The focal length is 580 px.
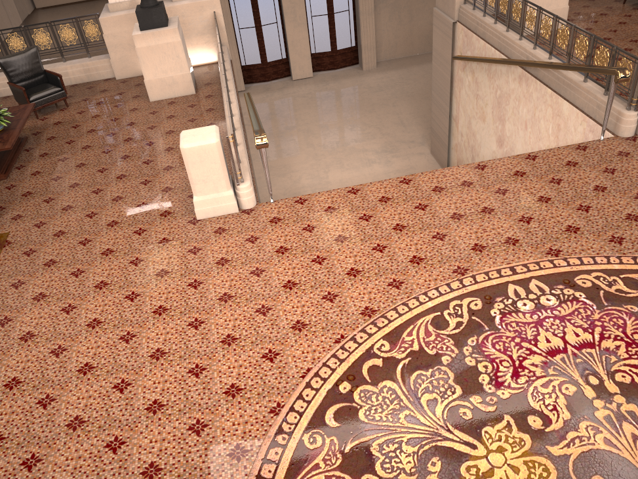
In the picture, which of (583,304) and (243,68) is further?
(243,68)

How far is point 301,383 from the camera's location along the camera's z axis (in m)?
4.08

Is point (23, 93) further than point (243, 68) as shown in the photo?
No

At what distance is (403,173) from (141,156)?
21.1 feet

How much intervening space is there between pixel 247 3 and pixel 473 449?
50.9 feet

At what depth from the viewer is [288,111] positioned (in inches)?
626

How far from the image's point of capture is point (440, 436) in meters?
3.59

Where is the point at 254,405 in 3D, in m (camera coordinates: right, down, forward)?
(-0.45, 1.16, 3.95)

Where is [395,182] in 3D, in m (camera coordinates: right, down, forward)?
(0.82, -0.60, 6.26)

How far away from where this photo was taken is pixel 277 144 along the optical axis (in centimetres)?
1437

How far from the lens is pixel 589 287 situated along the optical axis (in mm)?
4589

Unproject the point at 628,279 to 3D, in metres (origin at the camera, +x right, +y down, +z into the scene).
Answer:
(2.47, 0.32, 4.61)

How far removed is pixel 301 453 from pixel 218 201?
3.12m

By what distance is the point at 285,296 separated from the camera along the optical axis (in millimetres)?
4894

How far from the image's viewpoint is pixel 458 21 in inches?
414

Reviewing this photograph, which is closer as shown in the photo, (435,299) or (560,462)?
(560,462)

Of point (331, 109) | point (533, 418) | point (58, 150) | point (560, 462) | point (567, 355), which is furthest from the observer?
point (331, 109)

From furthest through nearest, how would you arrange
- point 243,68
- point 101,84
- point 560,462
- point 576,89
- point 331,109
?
point 243,68
point 331,109
point 101,84
point 576,89
point 560,462

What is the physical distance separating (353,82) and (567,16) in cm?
819

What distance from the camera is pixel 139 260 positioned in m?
5.58

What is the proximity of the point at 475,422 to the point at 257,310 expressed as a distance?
1.99 m

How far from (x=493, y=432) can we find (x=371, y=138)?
1107 centimetres

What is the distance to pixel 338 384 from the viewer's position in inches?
159
